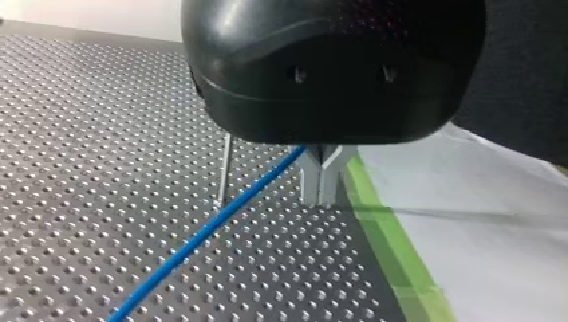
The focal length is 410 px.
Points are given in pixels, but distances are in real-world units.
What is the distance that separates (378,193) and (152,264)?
28.6 cm

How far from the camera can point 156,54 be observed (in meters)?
0.713

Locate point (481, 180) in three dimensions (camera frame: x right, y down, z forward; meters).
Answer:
(0.284, 0.010, 0.601)

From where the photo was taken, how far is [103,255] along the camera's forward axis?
1.158 ft

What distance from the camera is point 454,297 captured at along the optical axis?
0.398 m

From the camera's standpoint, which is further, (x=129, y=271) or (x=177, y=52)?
(x=177, y=52)

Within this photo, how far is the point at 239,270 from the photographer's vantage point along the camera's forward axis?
375 millimetres

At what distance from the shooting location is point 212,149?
0.515 metres

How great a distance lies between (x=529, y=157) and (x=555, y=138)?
2.06 inches

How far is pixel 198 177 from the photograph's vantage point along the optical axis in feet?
1.527

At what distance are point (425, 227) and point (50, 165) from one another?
1.376ft

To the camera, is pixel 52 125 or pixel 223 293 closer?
pixel 223 293

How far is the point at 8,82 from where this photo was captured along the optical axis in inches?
21.47

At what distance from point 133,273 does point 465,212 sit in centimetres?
40.0

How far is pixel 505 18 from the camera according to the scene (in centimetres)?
70.3

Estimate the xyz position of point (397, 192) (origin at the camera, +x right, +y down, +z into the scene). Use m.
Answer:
(0.140, 0.024, 0.524)

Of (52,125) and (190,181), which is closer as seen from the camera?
(190,181)

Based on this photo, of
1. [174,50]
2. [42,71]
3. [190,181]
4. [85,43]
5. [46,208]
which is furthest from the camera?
[174,50]

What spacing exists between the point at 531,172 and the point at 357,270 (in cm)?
41.8

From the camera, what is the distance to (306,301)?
1.173 feet

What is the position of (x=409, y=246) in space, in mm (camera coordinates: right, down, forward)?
(131, 79, 444)

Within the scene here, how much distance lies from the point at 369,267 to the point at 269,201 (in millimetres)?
128

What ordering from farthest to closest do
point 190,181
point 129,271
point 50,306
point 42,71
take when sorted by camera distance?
point 42,71
point 190,181
point 129,271
point 50,306
